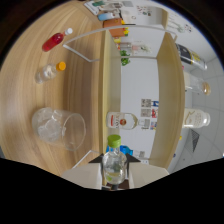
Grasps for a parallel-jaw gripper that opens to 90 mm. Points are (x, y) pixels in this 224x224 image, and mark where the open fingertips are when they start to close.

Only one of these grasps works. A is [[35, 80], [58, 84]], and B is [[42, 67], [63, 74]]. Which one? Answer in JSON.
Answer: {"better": "B", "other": "misses"}

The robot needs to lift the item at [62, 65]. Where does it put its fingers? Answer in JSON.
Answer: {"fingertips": [[51, 61], [55, 78]]}

